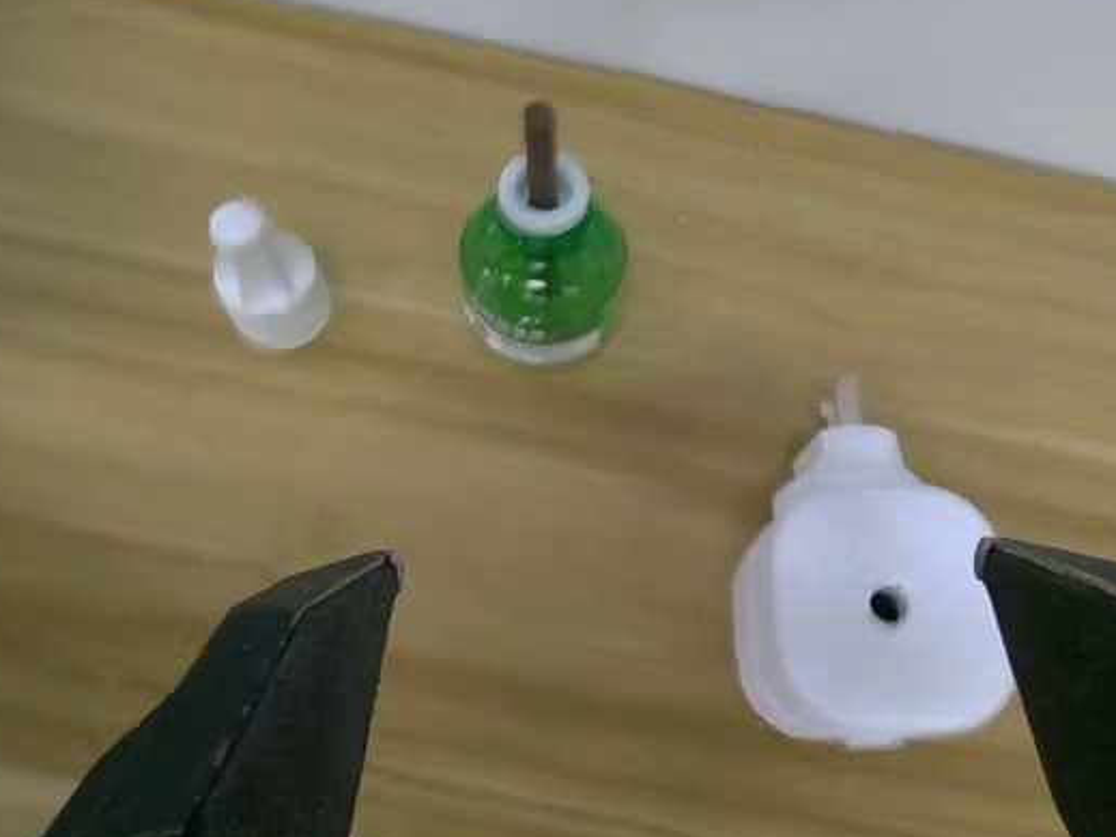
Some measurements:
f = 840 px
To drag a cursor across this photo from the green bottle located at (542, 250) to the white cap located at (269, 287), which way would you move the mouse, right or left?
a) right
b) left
b
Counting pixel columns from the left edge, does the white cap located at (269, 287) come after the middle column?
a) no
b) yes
a
